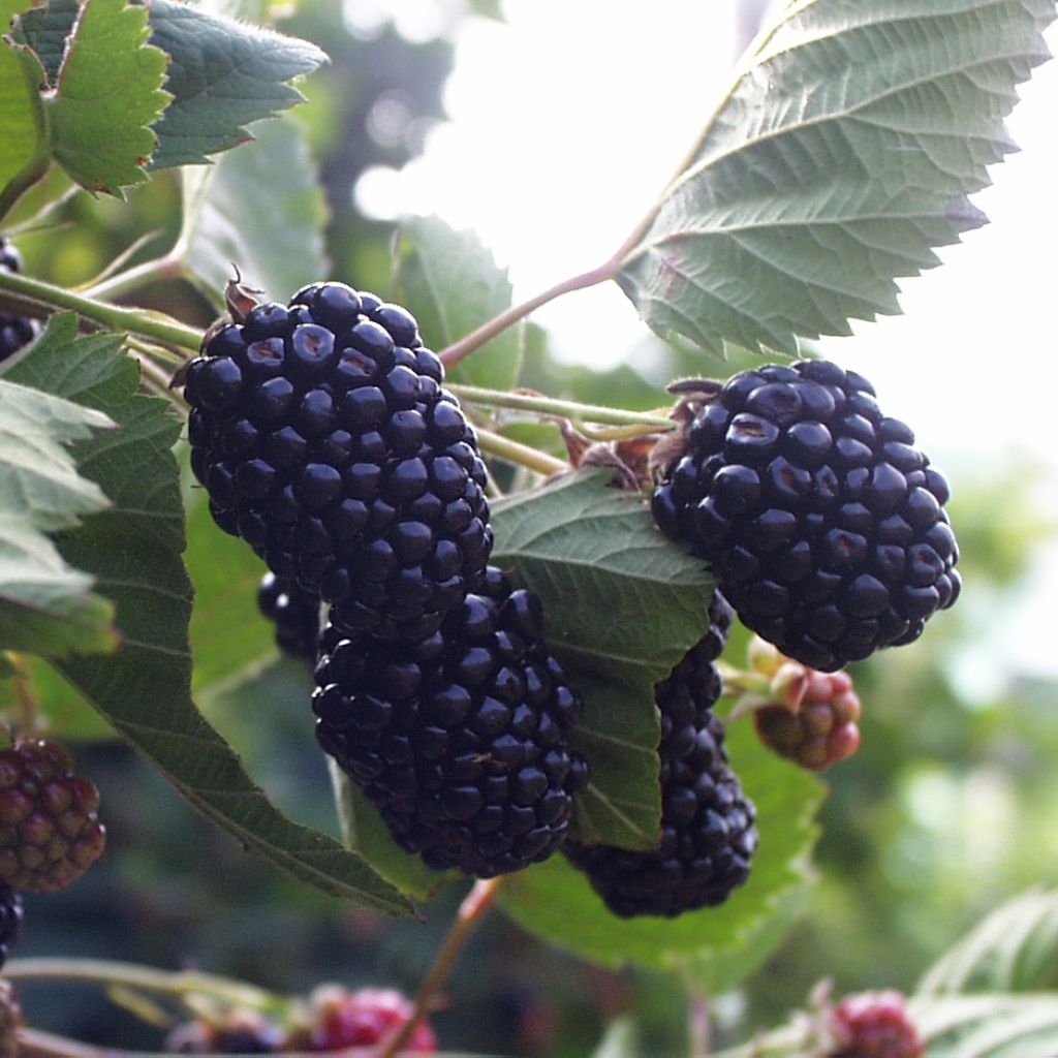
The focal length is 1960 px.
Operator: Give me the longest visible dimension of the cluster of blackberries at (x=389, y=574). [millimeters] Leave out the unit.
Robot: 47
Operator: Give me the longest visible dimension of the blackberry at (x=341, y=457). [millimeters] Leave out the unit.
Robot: 27
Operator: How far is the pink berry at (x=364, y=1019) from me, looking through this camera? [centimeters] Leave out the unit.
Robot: 25.4
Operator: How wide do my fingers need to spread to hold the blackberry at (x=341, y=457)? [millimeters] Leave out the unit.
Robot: 19
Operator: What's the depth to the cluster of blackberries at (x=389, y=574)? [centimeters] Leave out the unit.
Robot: 14.4
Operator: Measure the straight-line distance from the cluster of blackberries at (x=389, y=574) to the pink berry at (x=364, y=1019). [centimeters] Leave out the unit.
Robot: 12.6
